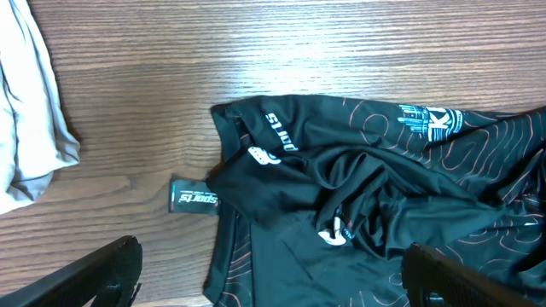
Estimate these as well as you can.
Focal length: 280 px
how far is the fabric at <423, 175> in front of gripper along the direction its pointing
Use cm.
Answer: 15.5
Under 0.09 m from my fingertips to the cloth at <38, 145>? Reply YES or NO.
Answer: NO.
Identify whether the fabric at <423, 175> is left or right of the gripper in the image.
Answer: right
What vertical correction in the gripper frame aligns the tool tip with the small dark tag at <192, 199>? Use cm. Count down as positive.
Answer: 7.2
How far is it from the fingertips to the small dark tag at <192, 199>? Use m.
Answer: 0.166
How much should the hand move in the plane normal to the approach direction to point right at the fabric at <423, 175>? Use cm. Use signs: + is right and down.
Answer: 14.2, 6.0
